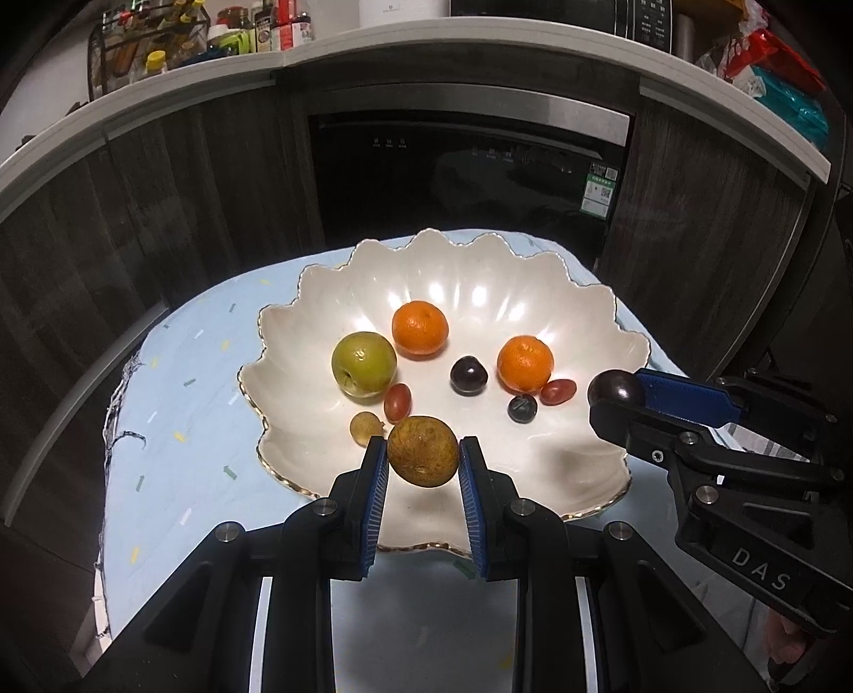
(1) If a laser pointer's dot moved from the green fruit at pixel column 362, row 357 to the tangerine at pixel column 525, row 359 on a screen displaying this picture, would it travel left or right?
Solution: Right
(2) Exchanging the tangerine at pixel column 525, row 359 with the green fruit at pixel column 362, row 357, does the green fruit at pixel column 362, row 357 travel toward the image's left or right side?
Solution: Right
